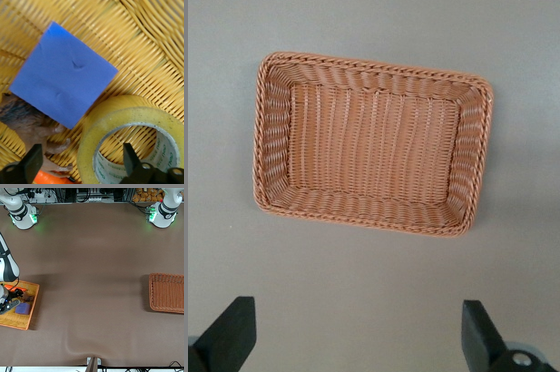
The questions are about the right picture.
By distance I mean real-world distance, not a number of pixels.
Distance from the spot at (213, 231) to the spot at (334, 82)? Approximately 34.1 cm.
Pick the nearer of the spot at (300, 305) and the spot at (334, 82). The spot at (334, 82).
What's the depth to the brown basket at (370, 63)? Approximately 50.0 cm.
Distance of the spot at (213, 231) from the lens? Approximately 62.9 cm.
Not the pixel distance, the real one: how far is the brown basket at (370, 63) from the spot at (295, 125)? Approximately 16.5 cm.
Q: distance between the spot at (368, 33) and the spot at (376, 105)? Approximately 11.1 cm.
